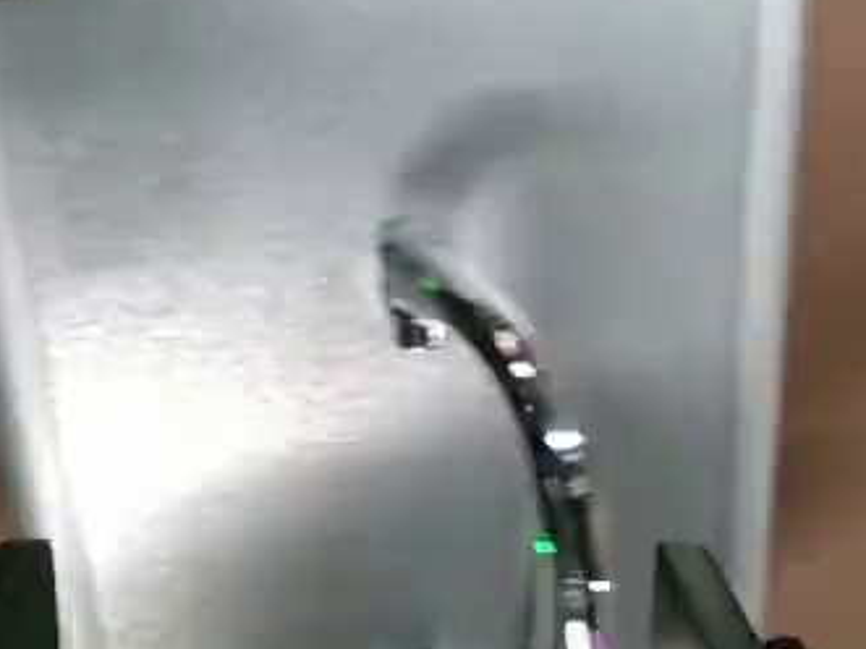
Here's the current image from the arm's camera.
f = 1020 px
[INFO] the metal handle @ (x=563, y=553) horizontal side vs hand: Right
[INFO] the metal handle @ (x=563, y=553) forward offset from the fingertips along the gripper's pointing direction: 1 centimeter
